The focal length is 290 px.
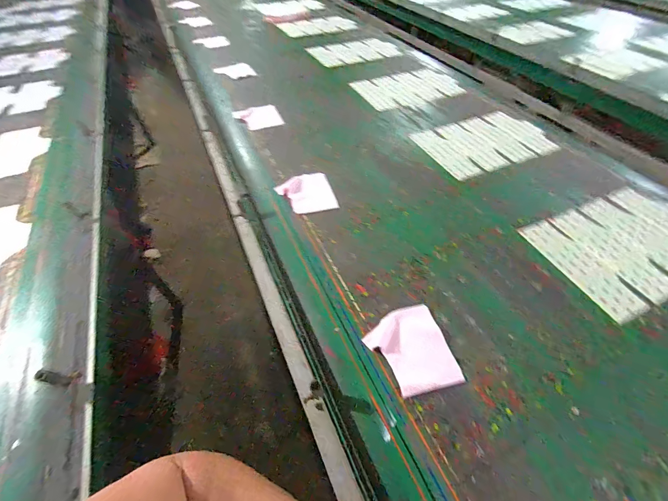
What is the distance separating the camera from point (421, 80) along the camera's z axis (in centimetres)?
148.5

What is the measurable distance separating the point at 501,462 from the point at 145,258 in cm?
93.7

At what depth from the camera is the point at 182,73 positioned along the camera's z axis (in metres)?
1.560

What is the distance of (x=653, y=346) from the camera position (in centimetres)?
60.6

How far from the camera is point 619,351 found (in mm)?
596

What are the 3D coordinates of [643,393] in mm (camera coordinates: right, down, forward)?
(572, 265, 537)

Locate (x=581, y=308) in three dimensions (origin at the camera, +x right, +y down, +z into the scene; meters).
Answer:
(0.562, 0.132, 0.659)

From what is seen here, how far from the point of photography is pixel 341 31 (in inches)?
79.58

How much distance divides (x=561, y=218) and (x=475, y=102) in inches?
32.33

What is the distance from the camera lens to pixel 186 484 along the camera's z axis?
294 mm

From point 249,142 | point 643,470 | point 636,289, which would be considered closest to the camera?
point 643,470

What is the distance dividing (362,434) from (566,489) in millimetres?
328

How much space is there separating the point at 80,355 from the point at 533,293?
40.16 inches

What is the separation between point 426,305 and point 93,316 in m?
0.774

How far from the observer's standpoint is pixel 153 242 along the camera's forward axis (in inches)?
33.93

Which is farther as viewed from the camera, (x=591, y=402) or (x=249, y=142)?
(x=249, y=142)

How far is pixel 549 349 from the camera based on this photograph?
0.596m

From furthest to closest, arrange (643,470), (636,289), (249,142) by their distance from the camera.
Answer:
(249,142) > (636,289) > (643,470)

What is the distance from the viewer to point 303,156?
1262mm

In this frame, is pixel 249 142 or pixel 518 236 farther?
pixel 249 142

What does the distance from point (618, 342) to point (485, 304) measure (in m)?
0.269

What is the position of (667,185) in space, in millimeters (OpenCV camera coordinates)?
(1210, -234, 1053)

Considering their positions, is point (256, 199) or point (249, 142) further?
point (249, 142)
